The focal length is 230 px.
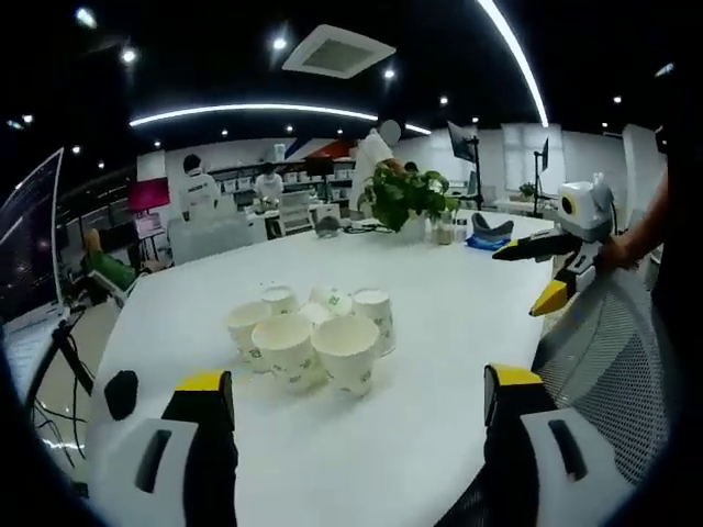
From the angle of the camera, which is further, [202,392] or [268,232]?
[268,232]

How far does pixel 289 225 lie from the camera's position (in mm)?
3000

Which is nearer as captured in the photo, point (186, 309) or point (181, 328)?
point (181, 328)

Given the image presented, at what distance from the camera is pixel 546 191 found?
370.7 cm

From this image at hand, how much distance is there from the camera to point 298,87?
2.971 m

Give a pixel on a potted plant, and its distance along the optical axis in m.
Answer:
[406, 195], 0.812 m

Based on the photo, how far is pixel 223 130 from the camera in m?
3.685

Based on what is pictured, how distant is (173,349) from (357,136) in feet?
22.136

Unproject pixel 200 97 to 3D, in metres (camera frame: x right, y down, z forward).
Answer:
(-2.276, -2.407, 2.125)

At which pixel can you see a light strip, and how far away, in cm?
(253, 107), 296.5 cm

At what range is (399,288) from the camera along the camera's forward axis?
53.4cm

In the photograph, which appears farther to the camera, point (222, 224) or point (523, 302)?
point (222, 224)

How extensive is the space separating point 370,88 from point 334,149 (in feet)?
8.819

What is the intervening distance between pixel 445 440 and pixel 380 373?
0.130 metres

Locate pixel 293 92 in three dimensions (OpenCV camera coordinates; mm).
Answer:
(-1089, -2923, 3098)

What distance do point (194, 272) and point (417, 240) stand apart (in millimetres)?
918

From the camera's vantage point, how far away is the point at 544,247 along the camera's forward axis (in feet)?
0.851

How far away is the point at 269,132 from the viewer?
463.7 centimetres

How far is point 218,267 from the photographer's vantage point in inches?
31.63
